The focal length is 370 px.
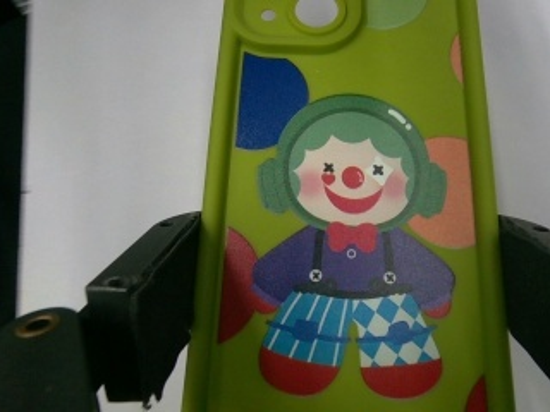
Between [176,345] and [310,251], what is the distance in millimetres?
31

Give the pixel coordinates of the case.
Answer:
(349, 213)

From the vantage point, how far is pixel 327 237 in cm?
7.9

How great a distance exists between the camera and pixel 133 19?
203 mm

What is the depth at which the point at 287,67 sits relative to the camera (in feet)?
0.299

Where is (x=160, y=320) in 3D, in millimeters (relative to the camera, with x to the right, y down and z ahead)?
(-19, 20, 66)

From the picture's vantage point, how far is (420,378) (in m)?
0.070

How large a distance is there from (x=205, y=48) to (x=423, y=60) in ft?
0.431

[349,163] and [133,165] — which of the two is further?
[133,165]

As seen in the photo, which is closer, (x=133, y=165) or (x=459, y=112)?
(x=459, y=112)

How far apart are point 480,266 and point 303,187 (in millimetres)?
41

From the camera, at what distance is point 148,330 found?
6.3 cm

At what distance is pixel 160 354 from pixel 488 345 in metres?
0.062

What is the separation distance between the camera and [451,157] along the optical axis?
82 millimetres

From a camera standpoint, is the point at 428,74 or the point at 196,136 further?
the point at 196,136

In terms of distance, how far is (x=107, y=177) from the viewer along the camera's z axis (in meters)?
0.178

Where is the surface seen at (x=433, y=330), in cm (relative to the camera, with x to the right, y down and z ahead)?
(3.2, 2.5, 7.2)

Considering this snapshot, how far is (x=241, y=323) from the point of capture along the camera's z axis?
0.076 m
